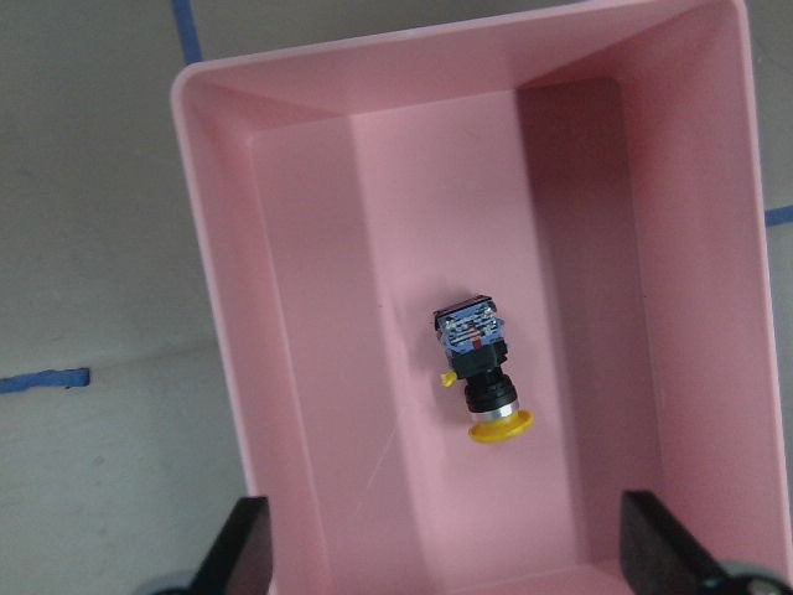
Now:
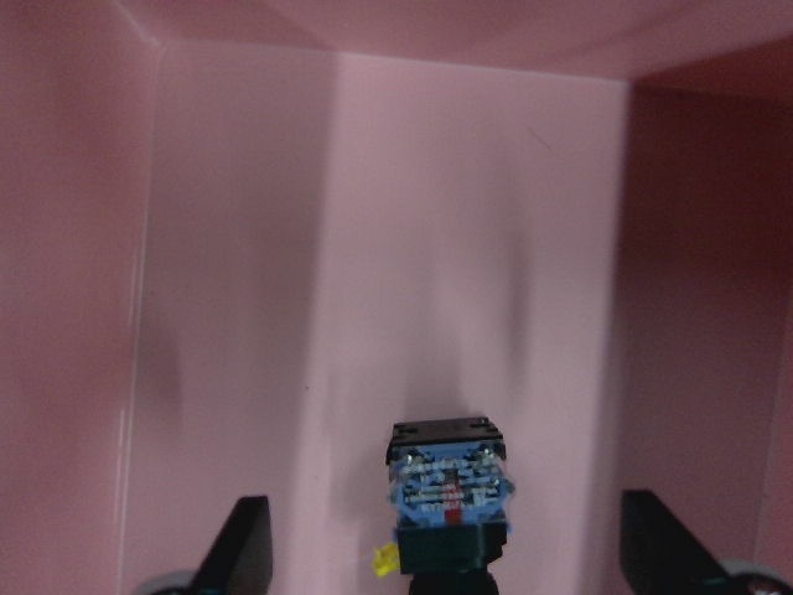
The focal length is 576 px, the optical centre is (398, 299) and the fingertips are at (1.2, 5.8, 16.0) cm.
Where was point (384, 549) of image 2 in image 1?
[446, 374]
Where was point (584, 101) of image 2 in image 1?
[492, 105]
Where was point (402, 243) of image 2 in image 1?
[412, 214]
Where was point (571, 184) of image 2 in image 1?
[496, 153]
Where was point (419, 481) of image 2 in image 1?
[455, 331]
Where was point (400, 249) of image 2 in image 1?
[412, 217]
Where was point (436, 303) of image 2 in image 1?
[439, 241]
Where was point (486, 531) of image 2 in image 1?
[495, 346]
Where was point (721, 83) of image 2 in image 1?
[567, 77]
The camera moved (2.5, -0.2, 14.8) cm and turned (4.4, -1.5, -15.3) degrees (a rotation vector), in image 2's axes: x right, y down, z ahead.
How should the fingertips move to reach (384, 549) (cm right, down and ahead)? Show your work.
In image 1: (446, 374)
Lens distortion: small
With the camera's turn undone = (446, 374) rotated by (-4.4, 1.5, 15.3) degrees = (434, 431)
Shift in y = 431 - 549 = -118 px
Pixels from centre = 431 - 299 = 132 px
Depth = (focal length * move down - pixels from centre * move ahead) / shift = (576 * (-0.2) - 132 * 14.8) / (-118) = (-115.2 - 1953.6) / (-118) = -2068.8 / (-118) = 17.5 cm
Right of the camera = (x - centre x) * depth / focal length = (384 - 398) * 17.5 / 576 = -0.4 cm
Down from the camera = (y - centre y) * depth / focal length = (549 - 299) * 17.5 / 576 = 7.6 cm
From the fingertips = (right, down, depth) - fingertips = (-0.4, 7.6, 17.5) - (1.2, 5.8, 16.0) = (-1.6, 1.8, 1.5) cm
If I closed now, would that point be between the fingertips? no
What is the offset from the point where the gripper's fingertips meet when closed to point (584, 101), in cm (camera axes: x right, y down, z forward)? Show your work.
In image 1: (492, 105)
Lens distortion: small
With the camera's turn undone = (492, 105) rotated by (-4.4, 1.5, 15.3) degrees = (547, 185)
Shift in y = 185 - 101 = 84 px
Pixels from centre = 185 - 299 = -114 px
Depth = (focal length * move down - pixels from centre * move ahead) / shift = (576 * (-0.2) - (-114) * 14.8) / 84 = (-115.2 - (-1687.2)) / 84 = 1572 / 84 = 18.7 cm
Right of the camera = (x - centre x) * depth / focal length = (584 - 398) * 18.7 / 576 = 6.0 cm
Down from the camera = (y - centre y) * depth / focal length = (101 - 299) * 18.7 / 576 = -6.4 cm
From the fingertips = (right, down, depth) - fingertips = (6.0, -6.4, 18.7) - (1.2, 5.8, 16.0) = (4.8, -12.2, 2.7) cm
If I closed now, would that point be between the fingertips? no
